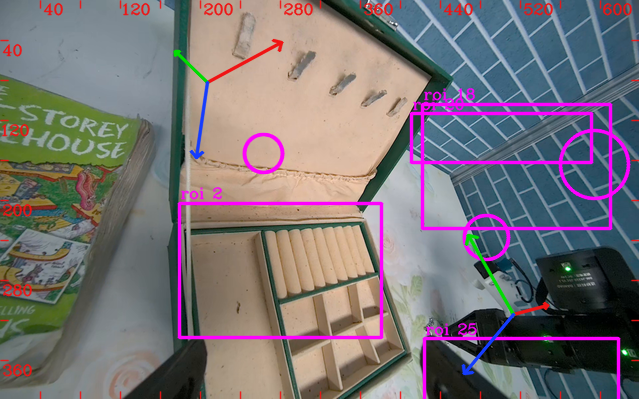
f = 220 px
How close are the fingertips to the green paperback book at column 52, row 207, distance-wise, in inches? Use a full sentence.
The gap between the jaw tips and the green paperback book at column 52, row 207 is about 8 inches.
